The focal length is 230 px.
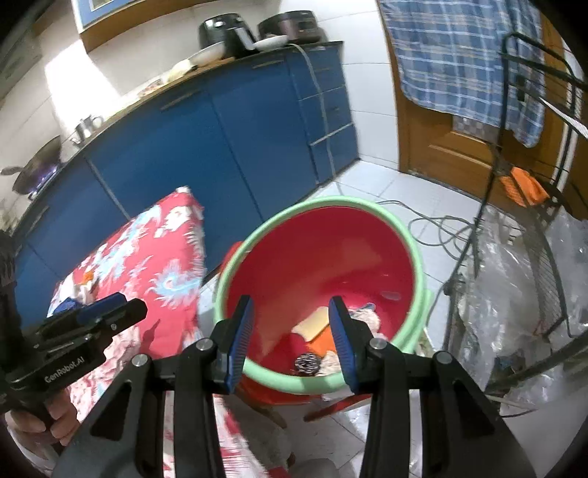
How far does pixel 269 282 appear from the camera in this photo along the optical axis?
36.0 cm

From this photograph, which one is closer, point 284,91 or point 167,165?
point 167,165

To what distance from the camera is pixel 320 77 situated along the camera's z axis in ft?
2.893

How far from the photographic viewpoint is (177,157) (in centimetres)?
66.7

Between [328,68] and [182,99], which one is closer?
[182,99]

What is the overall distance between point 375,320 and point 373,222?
199mm

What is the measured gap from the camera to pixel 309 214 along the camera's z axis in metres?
0.324

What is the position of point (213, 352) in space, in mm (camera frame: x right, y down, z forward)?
(-29, 40, 73)

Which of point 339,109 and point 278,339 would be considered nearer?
point 278,339

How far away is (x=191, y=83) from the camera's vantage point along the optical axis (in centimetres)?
56.2

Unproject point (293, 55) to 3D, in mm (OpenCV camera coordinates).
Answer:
(2, -823, 733)

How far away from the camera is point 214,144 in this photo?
73.7 cm

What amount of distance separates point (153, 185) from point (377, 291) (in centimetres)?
74.3

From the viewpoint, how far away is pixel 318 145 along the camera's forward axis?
106.8 cm

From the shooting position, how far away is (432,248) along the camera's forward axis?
2.603 ft

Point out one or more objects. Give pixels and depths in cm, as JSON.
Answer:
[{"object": "crinkled metal scourer", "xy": [308, 363], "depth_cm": 36.1}, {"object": "glazed floor tiles", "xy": [386, 188], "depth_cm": 110.9}, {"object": "plastic bucket", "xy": [415, 257], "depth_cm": 20.8}]

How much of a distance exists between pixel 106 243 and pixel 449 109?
130.4 cm

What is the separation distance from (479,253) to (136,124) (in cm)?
100.8
